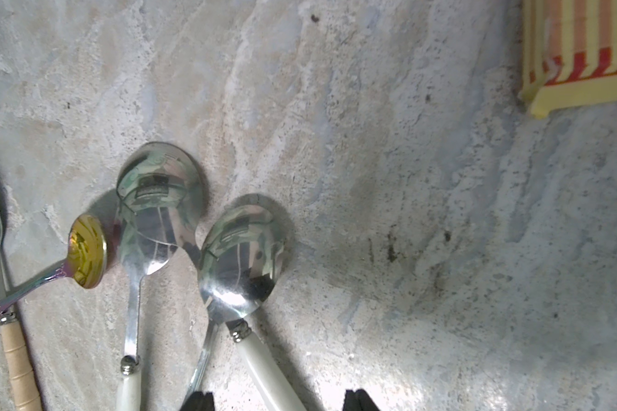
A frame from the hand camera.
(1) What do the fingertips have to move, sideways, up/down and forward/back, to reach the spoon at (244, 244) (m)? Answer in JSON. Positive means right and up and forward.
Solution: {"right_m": -0.011, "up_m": 0.029, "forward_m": 0.045}
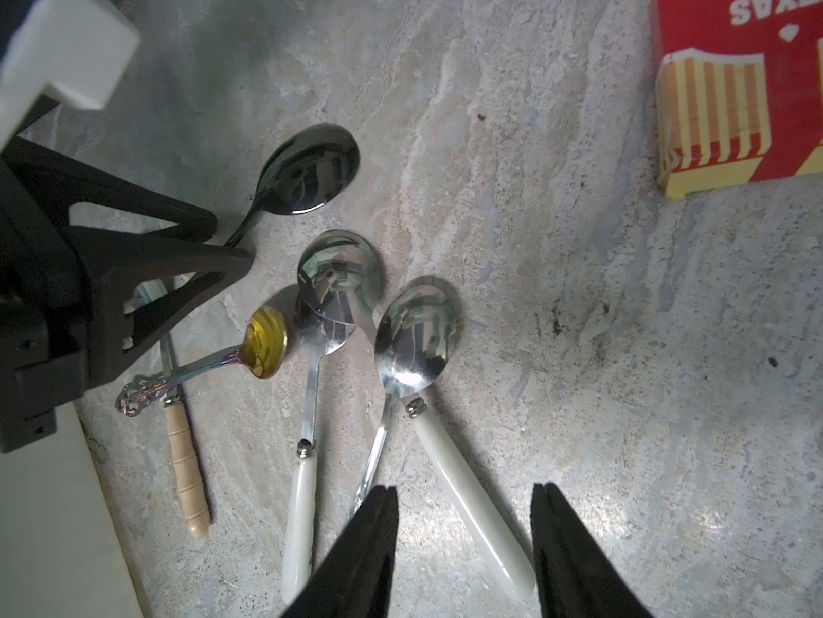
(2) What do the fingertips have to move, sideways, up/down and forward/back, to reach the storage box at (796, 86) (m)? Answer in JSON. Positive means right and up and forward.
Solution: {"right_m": 0.096, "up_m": 0.096, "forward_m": 0.052}
